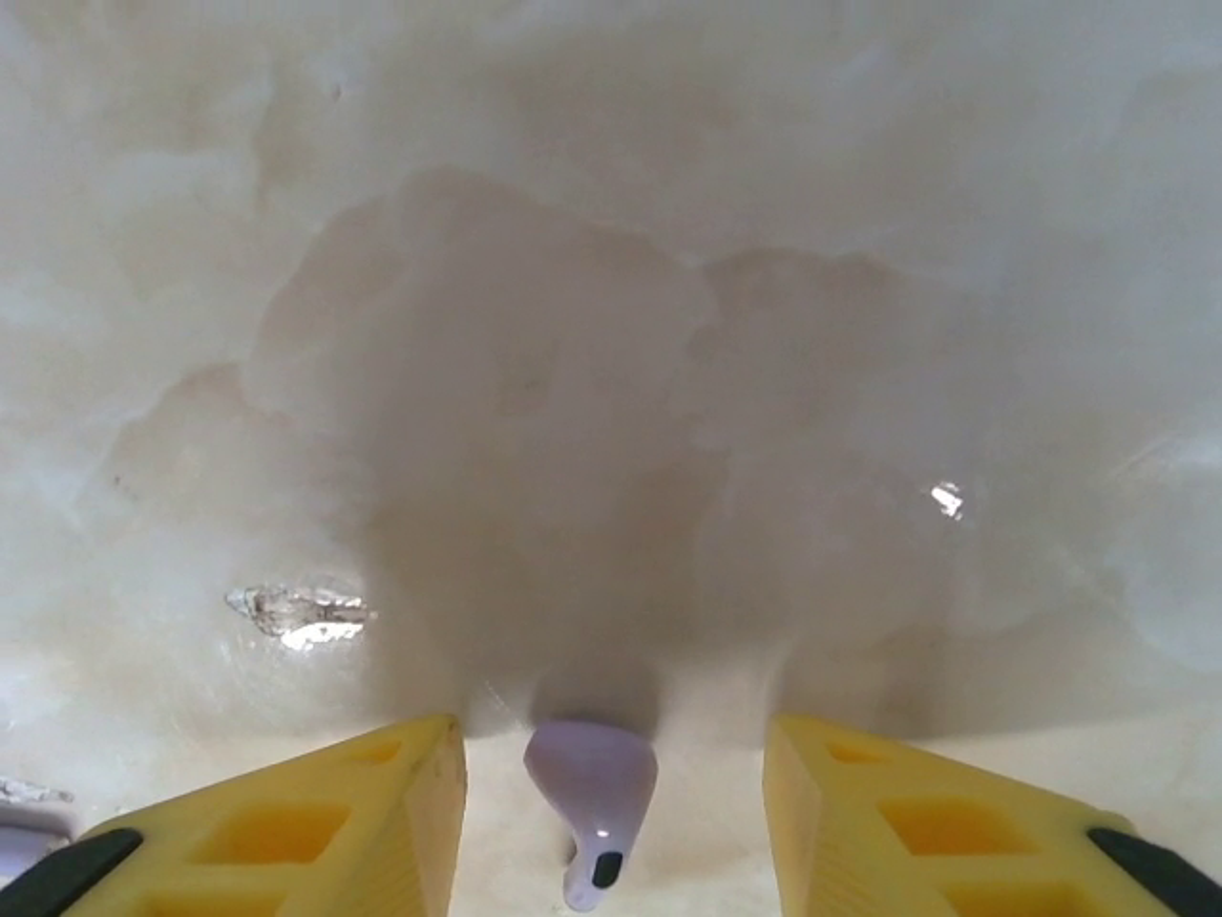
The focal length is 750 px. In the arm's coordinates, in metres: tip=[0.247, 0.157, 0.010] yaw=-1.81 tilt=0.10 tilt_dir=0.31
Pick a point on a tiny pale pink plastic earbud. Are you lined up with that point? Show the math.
Tiny pale pink plastic earbud: at (596, 772)
Where the gripper would land: (616, 750)
Offset right in the image ≈ -0.002 m
Offset up in the image ≈ 0.000 m
Image right, in the arm's axes = (cos(yaw), sin(yaw)) = (cos(-1.81), sin(-1.81)) = (-0.237, -0.972)
Image up, in the arm's axes = (-sin(yaw), cos(yaw)) = (0.972, -0.237)
Move = offset right × image right + offset up × image up = -0.002 × (-0.237, -0.972) + 0.000 × (0.972, -0.237) = (0.000, 0.002) m
Target = tip + move = (0.247, 0.157) + (0.000, 0.002) = (0.247, 0.159) m
Length of the move = √(0.000² + 0.002²) = 0.002 m
Lined up (within 0.02 m)? 0.002 < 0.02, so yes
